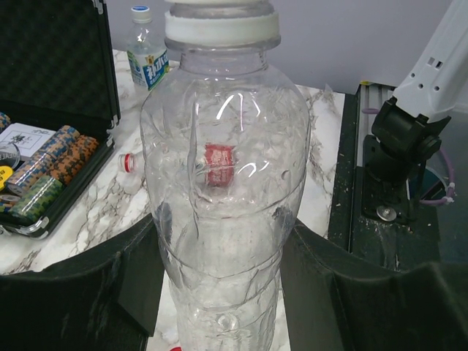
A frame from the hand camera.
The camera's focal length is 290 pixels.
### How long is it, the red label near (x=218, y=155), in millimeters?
11 mm

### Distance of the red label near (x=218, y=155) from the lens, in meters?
0.078 m

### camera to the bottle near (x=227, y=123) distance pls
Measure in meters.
0.076 m

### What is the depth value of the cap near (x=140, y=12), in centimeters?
45.6 cm

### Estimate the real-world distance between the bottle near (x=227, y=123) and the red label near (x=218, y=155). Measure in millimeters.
9 mm

